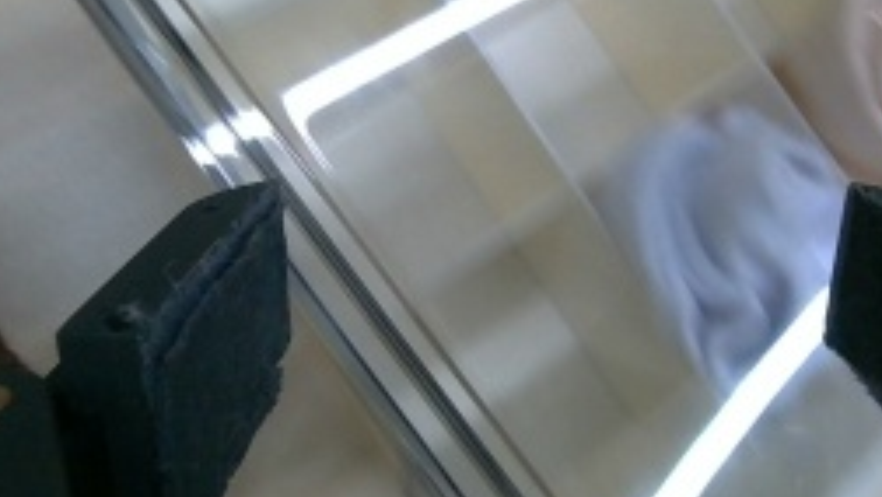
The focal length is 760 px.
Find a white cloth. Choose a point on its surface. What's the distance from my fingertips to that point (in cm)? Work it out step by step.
Where the fingertips would meet: at (558, 229), depth ≈ 11.4 cm
White cloth: at (722, 194), depth ≈ 13.6 cm
Forward = object depth − fingertip depth = 13.6 − 11.4 = 2.2 cm
Right of the fingertips ≈ 3.1 cm
Down from the fingertips ≈ -0.5 cm
Straight-line distance = √(forward² + right² + down²) = √(2.2² + 3.1² + (-0.5)²) = 3.8 cm
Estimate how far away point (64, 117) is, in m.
0.179
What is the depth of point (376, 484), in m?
0.176
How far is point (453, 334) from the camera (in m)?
0.188
